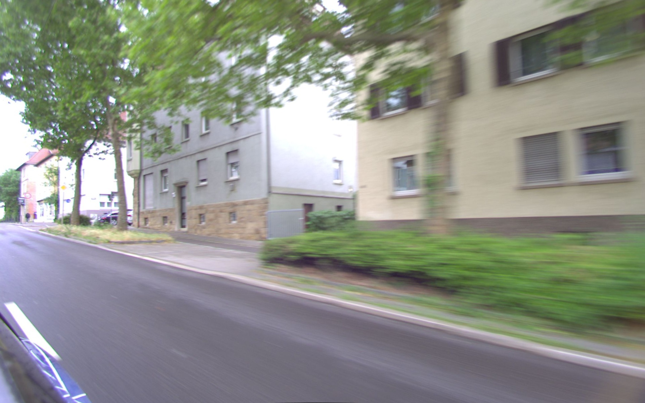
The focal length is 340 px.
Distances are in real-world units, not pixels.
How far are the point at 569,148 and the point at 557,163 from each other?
1.42 ft

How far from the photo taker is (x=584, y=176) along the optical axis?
28.6ft

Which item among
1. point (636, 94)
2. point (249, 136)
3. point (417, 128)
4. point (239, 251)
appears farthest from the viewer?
point (249, 136)

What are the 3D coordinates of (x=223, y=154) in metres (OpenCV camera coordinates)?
(-5.46, -2.61, 19.50)

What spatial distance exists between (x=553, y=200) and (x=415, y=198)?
395 cm

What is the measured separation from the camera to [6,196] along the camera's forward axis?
69.6 meters

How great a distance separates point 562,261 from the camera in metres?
4.05

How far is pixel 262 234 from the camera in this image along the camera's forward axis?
664 inches

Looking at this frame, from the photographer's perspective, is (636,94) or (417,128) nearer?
(636,94)

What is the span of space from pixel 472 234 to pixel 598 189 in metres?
5.40

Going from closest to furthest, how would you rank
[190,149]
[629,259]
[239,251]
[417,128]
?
[629,259], [417,128], [239,251], [190,149]

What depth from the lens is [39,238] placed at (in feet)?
57.0

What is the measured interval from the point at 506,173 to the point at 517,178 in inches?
13.1

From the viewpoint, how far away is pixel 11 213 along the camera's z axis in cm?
7671

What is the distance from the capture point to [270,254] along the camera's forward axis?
38.9ft

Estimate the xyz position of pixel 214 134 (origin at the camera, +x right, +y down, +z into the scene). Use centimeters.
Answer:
(-626, -387, 2028)

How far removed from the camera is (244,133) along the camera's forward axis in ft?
59.8

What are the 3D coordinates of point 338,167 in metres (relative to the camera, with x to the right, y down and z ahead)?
(1.35, -2.08, 21.93)

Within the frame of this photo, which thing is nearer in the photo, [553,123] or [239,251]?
[553,123]

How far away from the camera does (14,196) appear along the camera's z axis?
7252 centimetres

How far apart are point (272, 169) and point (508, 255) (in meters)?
14.4

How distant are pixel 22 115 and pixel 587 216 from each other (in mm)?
26827

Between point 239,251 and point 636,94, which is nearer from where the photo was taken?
point 636,94
